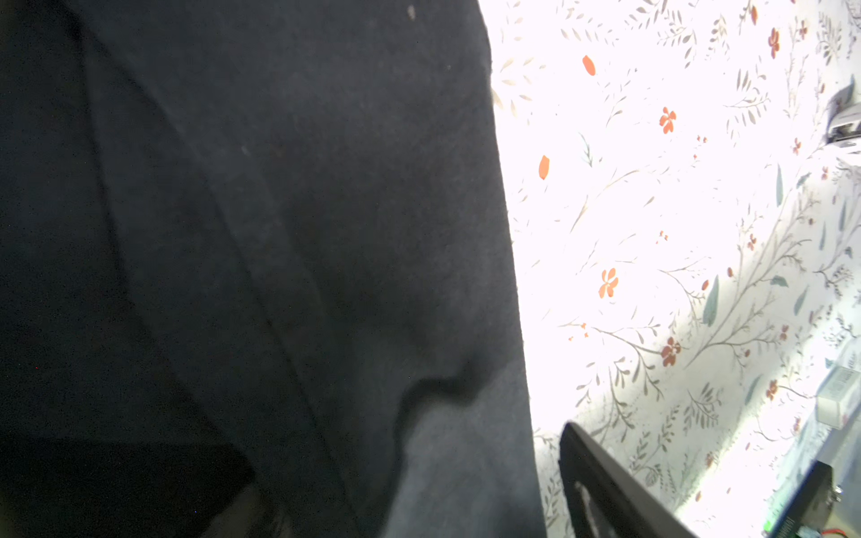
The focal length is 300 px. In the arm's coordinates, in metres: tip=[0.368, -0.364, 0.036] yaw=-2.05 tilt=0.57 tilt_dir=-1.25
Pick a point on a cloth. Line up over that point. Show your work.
Cloth: pixel (303, 233)
Where the gripper would land: (404, 409)
Offset right in the image ≈ -0.034 m
Offset up in the image ≈ 0.060 m
Image right, in the arm's axes = (cos(yaw), sin(yaw)) = (cos(-2.05), sin(-2.05)) = (-0.461, -0.887)
Image up, in the arm's axes = (-sin(yaw), cos(yaw)) = (0.887, -0.461)
Move = offset right × image right + offset up × image up = -0.034 × (-0.461, -0.887) + 0.060 × (0.887, -0.461) = (0.069, 0.002) m
Goal = tip + move = (0.368, -0.364) + (0.069, 0.002) = (0.437, -0.362) m
Length of the move = √(0.069² + 0.002²) = 0.069 m
Lined up before the move (within 0.02 m)? 0.069 ≥ 0.02, so no
